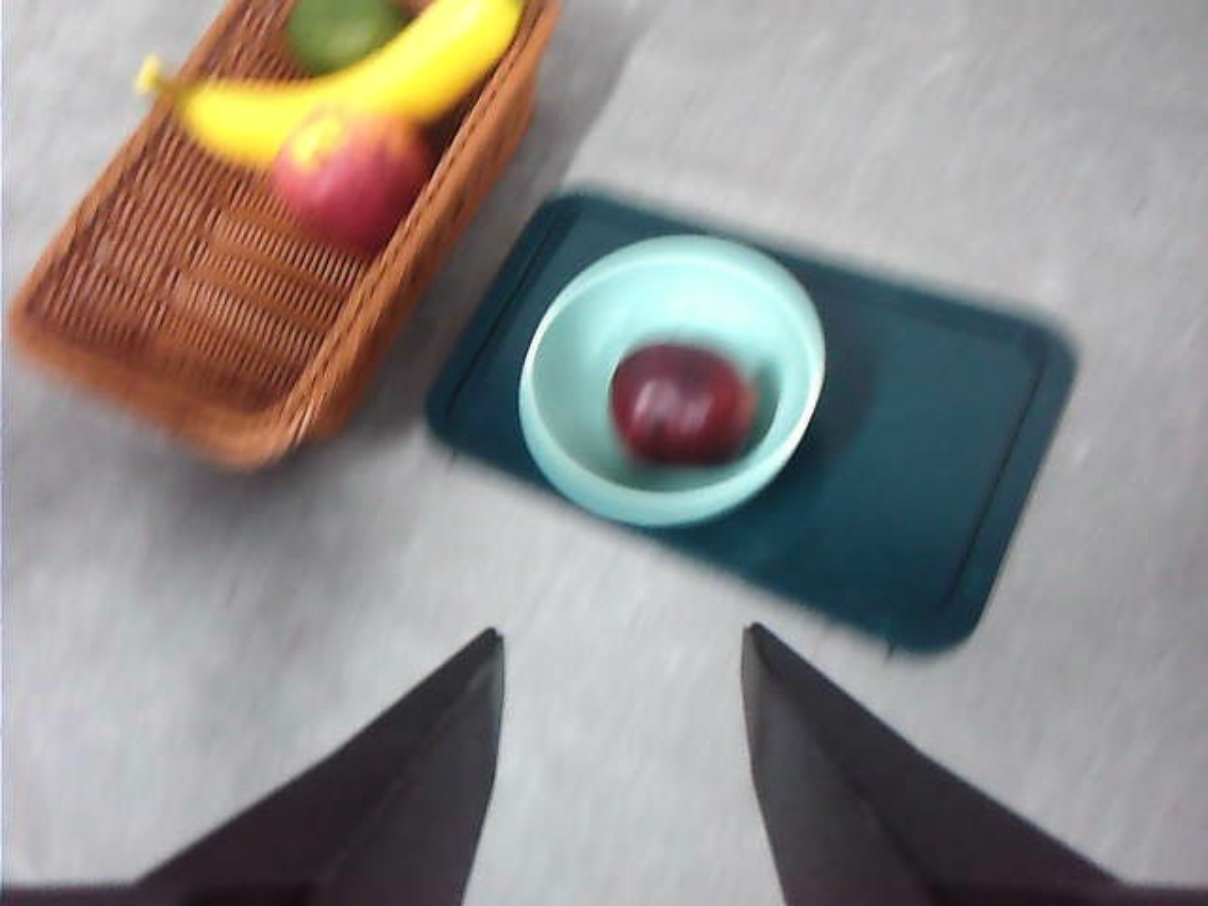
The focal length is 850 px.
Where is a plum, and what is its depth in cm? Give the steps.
Position in the image: (680, 404)
Opposite edges: (609, 398), (754, 413)
Apparent size = √((754 - 609)² + (413 - 398)²) = 146 px
Real size ≈ 5.9 cm
Distance from the camera = focal length × real size / apparent size = 850 × 5.9 / 146 = 34.3 cm
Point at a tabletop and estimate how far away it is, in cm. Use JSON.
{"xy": [227, 623], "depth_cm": 40.2}
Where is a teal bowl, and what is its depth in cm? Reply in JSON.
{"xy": [567, 425], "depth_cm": 36.1}
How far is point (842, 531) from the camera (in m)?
0.356
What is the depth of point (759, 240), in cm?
41.4
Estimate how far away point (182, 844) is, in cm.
36.8
